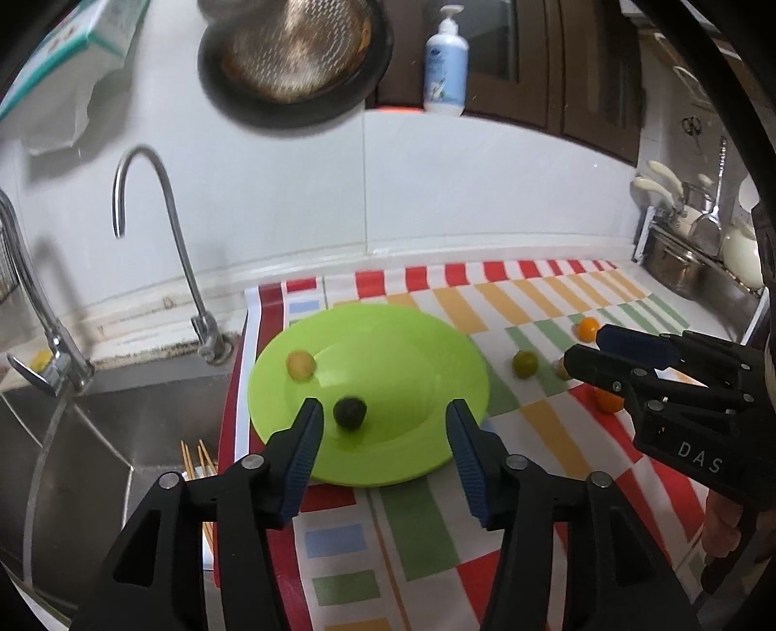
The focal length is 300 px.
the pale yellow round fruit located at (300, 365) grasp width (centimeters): 2.9
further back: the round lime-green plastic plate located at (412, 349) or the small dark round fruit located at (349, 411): round lime-green plastic plate
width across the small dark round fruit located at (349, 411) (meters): 0.026
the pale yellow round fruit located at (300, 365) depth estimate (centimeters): 27.1
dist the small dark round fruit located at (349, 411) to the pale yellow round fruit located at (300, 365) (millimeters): 74
